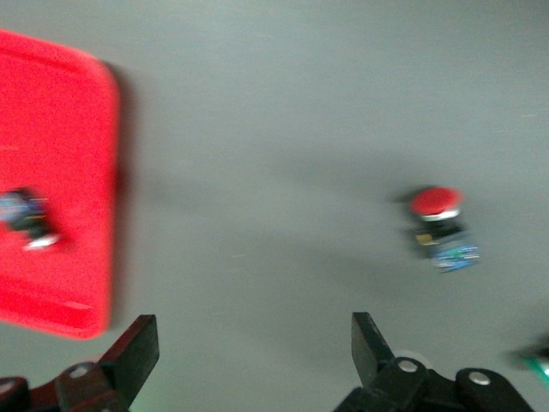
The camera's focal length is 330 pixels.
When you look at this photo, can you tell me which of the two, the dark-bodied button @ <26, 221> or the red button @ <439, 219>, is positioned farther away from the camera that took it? The dark-bodied button.
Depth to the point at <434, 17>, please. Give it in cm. The point at <434, 17> sits about 26.8 cm away.
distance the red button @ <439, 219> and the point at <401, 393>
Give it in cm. About 24.1 cm.
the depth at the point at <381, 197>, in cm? Depth: 33.0 cm.
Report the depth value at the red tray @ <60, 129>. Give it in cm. 33.5 cm.
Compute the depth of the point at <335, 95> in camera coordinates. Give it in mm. That's 298 mm.
